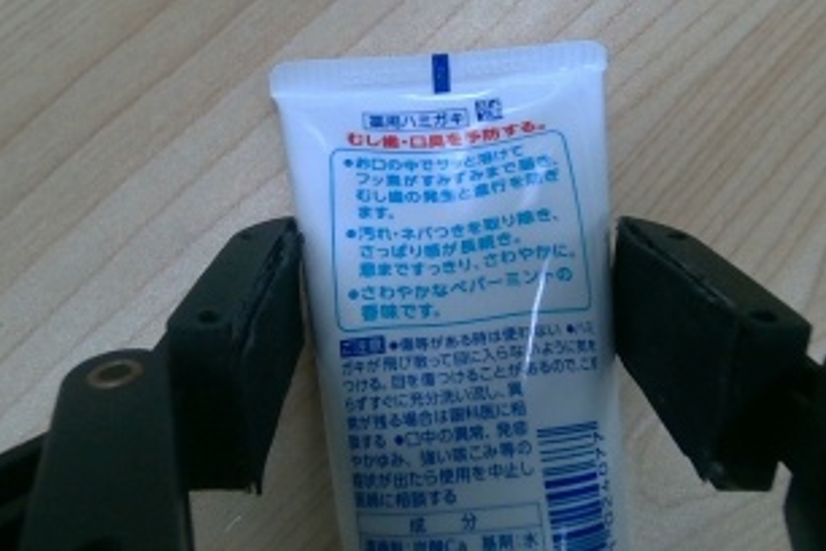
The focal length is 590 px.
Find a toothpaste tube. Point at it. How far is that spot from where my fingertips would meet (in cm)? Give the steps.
Where the fingertips would meet: pixel (444, 266), depth ≈ 11.4 cm
Toothpaste tube: pixel (446, 141), depth ≈ 8.8 cm
Ahead = object depth − fingertip depth = 8.8 − 11.4 = -2.6 cm
Right of the fingertips ≈ -0.2 cm
Down from the fingertips ≈ -2.0 cm
Total distance = √(ahead² + right² + down²) = √((-2.6)² + (-0.2)² + (-2.0)²) = 3.3 cm
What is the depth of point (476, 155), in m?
0.089
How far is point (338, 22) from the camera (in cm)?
11.5
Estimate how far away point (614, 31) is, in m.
0.116
